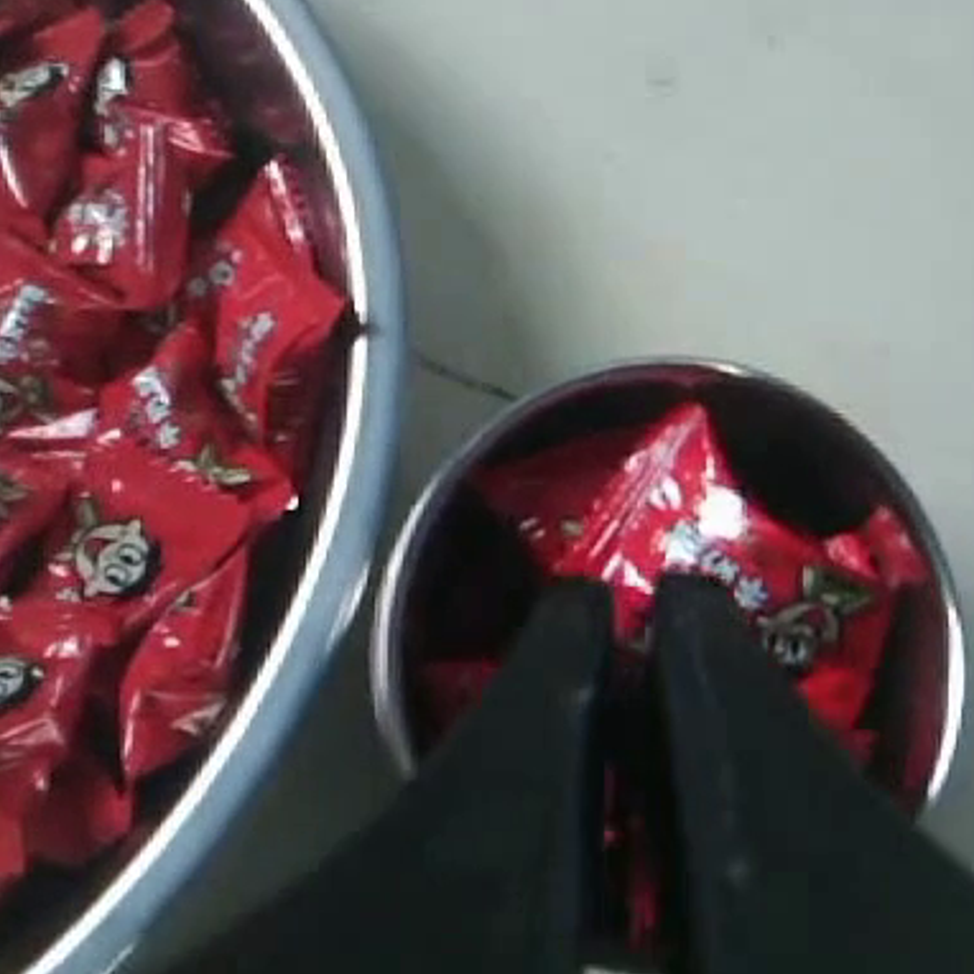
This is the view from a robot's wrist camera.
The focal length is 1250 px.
Q1. Does the red candy at (1, 702) lie closer than 0.3 metres to the tips of the claw?
A1. yes

